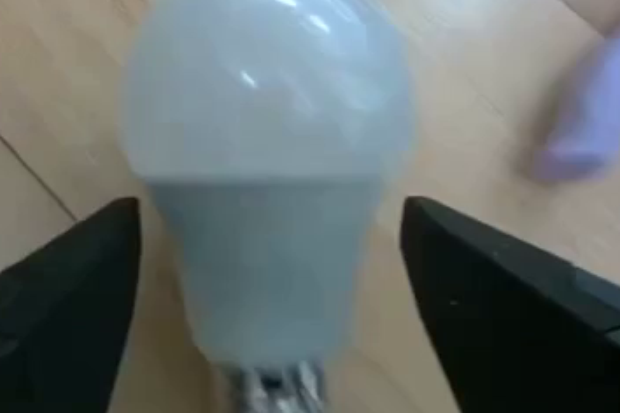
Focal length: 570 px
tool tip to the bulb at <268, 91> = 3.1 cm.
